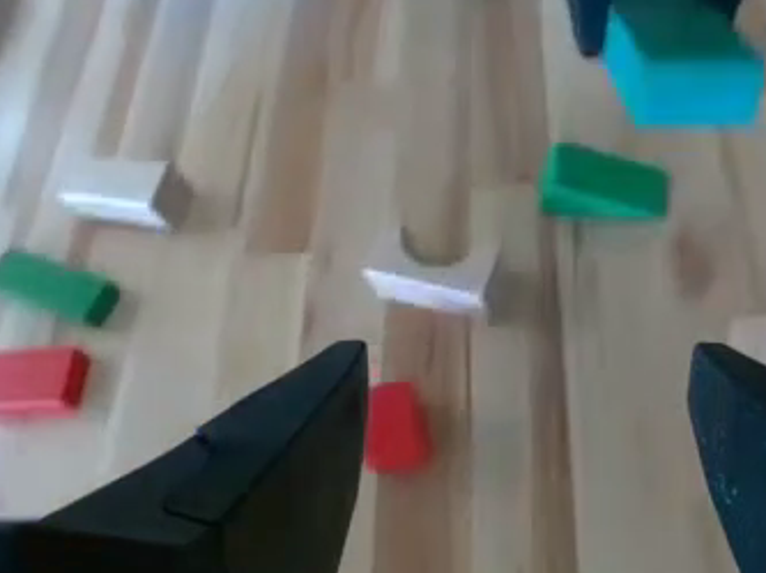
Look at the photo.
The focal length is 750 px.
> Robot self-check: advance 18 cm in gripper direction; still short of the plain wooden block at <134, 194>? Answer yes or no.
Yes
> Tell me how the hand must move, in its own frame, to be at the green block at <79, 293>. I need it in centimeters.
22.3 cm left, 10.2 cm down, 26.9 cm forward
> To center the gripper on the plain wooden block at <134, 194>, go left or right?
Left
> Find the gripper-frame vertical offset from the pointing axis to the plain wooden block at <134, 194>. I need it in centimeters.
5.4 cm down
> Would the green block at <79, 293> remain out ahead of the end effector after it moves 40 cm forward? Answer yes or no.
No
